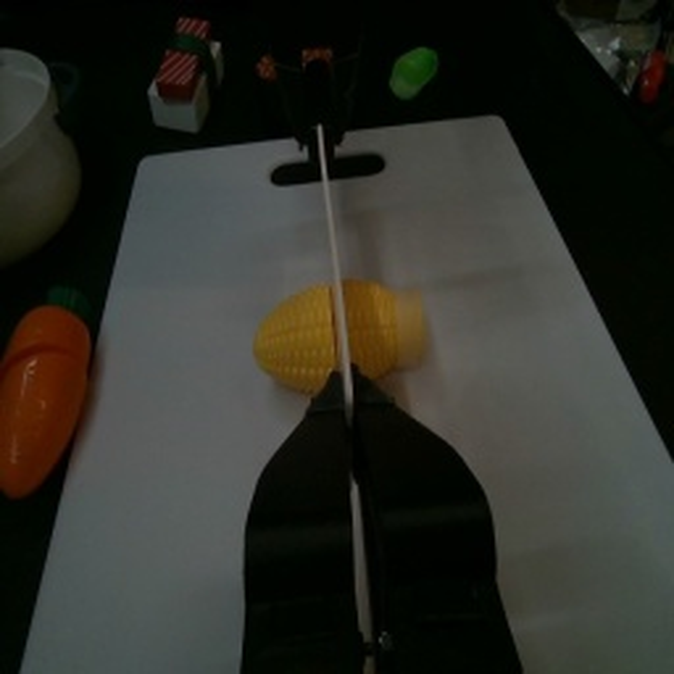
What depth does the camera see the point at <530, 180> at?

It's roughly 32.1 centimetres from the lens.

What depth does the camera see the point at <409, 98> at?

It's roughly 37.9 centimetres from the lens.

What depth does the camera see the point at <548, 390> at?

It's roughly 23.2 centimetres from the lens.

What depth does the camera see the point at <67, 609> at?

It's roughly 18.4 centimetres from the lens.

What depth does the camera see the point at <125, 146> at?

It's roughly 35.1 centimetres from the lens.

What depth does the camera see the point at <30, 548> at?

It's roughly 19.8 centimetres from the lens.

